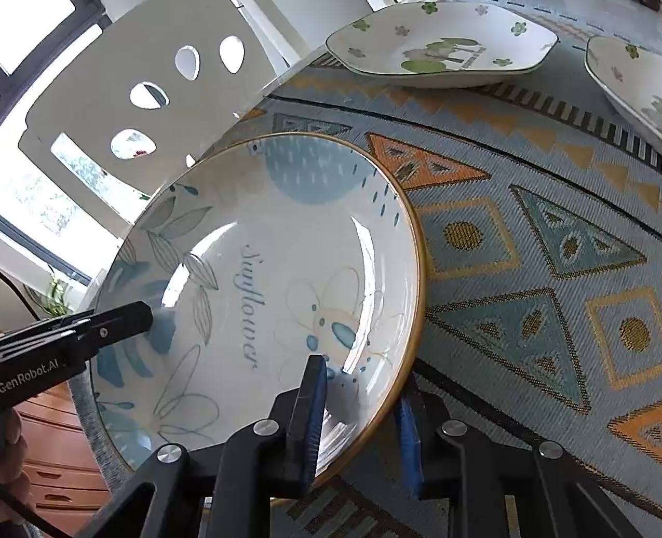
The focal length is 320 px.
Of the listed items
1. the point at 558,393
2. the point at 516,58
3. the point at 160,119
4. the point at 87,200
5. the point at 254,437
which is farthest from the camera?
the point at 160,119

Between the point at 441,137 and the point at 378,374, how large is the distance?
146 mm

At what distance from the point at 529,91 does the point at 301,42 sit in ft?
1.086

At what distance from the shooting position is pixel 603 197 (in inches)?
4.89

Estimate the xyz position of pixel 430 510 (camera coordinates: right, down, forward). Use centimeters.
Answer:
(3.7, 9.3, 9.3)

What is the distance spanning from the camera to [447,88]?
19.7 centimetres

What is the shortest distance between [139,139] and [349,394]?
369 mm

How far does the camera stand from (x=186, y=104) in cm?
32.9

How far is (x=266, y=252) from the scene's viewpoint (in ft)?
0.567

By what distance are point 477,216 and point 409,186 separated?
41 mm

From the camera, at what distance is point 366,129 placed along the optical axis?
20.2 cm

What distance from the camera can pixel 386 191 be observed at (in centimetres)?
13.4

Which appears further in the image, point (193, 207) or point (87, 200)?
point (87, 200)

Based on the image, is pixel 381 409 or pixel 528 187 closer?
pixel 381 409

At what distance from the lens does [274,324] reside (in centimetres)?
15.2

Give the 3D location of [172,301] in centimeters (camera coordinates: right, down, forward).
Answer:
(-10.1, 2.0, 18.5)

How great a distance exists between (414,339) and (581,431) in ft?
0.276

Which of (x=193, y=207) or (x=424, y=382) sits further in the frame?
(x=193, y=207)

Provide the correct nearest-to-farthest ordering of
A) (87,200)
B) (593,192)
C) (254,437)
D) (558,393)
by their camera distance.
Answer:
(254,437)
(558,393)
(593,192)
(87,200)

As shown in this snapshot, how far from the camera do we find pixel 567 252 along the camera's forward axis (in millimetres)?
121

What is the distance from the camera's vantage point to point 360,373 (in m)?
0.121

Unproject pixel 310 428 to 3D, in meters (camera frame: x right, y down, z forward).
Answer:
(-0.006, 0.043, 0.080)

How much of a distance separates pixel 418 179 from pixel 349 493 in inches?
6.26
